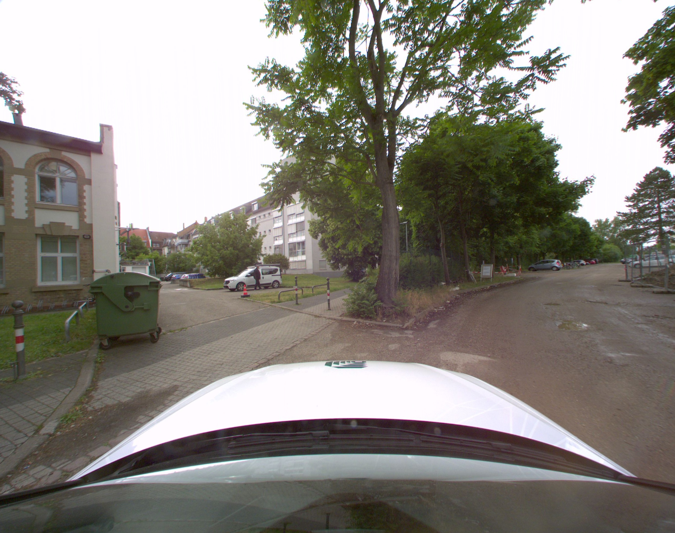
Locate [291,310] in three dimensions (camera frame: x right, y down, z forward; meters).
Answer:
(-1.76, 1.54, 8.70)

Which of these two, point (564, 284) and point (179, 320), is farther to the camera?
point (564, 284)

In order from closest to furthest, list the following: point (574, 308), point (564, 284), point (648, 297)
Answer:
point (574, 308), point (648, 297), point (564, 284)

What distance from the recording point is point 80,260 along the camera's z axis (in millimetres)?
12083

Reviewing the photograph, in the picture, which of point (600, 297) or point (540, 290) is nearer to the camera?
point (600, 297)

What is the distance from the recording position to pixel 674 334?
468 centimetres

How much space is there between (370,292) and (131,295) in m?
5.37

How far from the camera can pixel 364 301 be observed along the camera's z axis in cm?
696

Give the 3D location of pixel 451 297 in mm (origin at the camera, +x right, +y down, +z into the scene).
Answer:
(3946, 1143, 9076)

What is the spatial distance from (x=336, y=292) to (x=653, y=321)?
11.0m

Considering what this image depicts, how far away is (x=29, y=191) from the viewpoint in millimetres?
10971

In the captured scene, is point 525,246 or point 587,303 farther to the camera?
point 525,246

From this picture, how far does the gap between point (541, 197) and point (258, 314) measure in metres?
18.3

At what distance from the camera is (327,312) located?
308 inches

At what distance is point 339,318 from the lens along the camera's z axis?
6984 millimetres

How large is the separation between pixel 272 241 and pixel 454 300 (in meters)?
40.6

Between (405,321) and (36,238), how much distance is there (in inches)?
628

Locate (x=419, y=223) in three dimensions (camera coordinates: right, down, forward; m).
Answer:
(4.43, -2.35, 14.38)

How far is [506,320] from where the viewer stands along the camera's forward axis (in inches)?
244

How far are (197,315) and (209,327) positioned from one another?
7.66 feet

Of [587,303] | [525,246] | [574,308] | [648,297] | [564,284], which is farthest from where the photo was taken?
[525,246]

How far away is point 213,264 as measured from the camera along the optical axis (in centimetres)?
2692

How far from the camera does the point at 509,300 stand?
29.8ft
